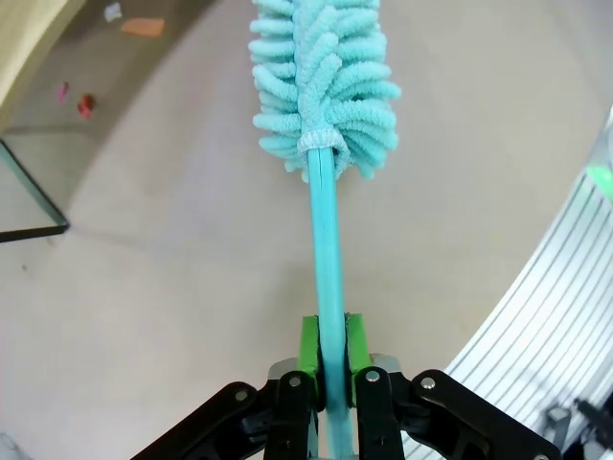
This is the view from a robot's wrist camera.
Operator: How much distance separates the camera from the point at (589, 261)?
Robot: About 45.4 centimeters
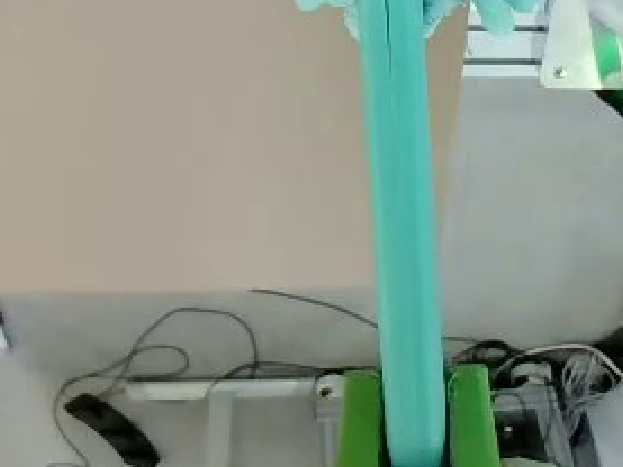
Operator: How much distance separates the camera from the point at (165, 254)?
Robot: About 54.9 centimeters
